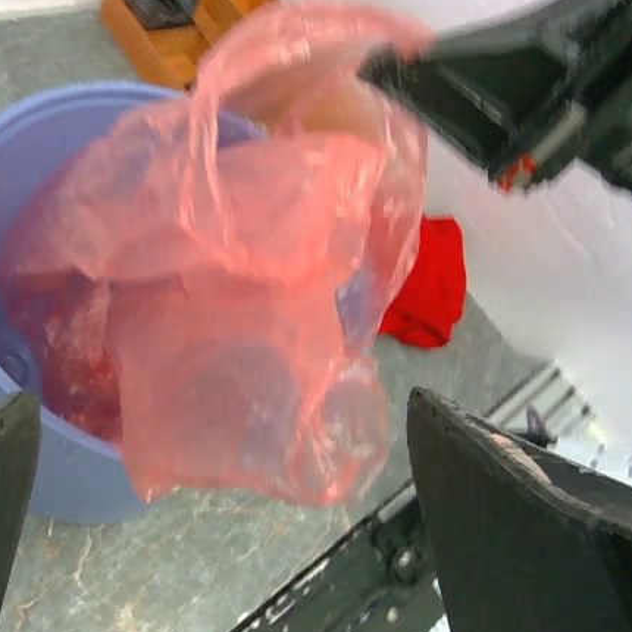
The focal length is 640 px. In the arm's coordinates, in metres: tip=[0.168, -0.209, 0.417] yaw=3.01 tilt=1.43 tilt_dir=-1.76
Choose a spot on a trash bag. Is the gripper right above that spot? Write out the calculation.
Trash bag: at (138, 241)
Where the gripper would land: (28, 608)
Gap right in the picture ≈ -0.011 m (measured parallel to the ground, though from here the point appears right of the landing spot)
Gap up in the picture ≈ 0.087 m
Picture right, in the arm's axes = (cos(yaw), sin(yaw)) = (cos(3.01), sin(3.01)) = (-0.991, 0.131)
Picture up, in the arm's axes = (-sin(yaw), cos(yaw)) = (-0.131, -0.991)
Move = gap right × picture right + gap up × picture up = -0.011 × (-0.991, 0.131) + 0.087 × (-0.131, -0.991) = (0.000, -0.088) m
New position = tip + move = (0.168, -0.209) + (0.000, -0.088) = (0.168, -0.297) m
Distance to move = √(0.000² + (-0.088)²) = 0.088 m
Lined up (within 0.02 m)? 0.088 ≥ 0.02, so no
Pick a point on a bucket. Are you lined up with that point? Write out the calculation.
Bucket: at (34, 135)
Where the gripper would land: (28, 608)
Gap right in the picture ≈ -0.058 m
Gap up in the picture ≈ 0.221 m
Picture right, in the arm's axes = (cos(yaw), sin(yaw)) = (cos(3.01), sin(3.01)) = (-0.991, 0.131)
Picture up, in the arm's axes = (-sin(yaw), cos(yaw)) = (-0.131, -0.991)
Move = gap right × picture right + gap up × picture up = -0.058 × (-0.991, 0.131) + 0.221 × (-0.131, -0.991) = (0.029, -0.227) m
New position = tip + move = (0.168, -0.209) + (0.029, -0.227) = (0.197, -0.436) m
Distance to move = √(0.029² + (-0.227)²) = 0.229 m
Lined up (within 0.02 m)? 0.229 ≥ 0.02, so no
